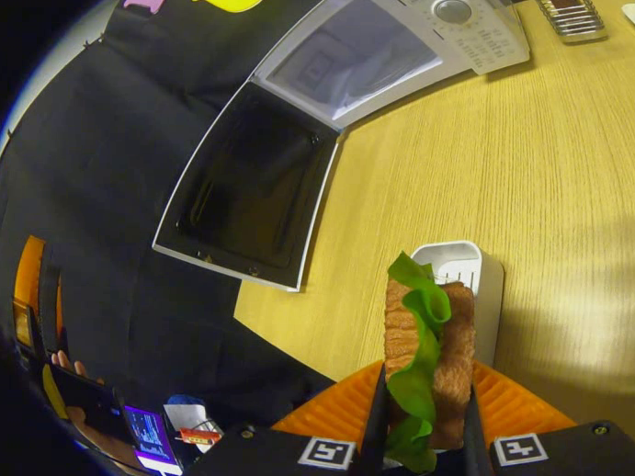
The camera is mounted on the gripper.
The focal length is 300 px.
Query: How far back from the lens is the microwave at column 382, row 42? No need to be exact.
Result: Maybe 0.35 m.
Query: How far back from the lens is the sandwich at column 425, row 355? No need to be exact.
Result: Maybe 0.10 m.
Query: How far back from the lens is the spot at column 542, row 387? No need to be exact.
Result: Maybe 0.14 m.
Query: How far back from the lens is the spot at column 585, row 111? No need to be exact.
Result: Maybe 0.17 m.
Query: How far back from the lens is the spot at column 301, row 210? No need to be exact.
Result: Maybe 0.49 m.
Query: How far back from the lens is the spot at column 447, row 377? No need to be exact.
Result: Maybe 0.10 m.
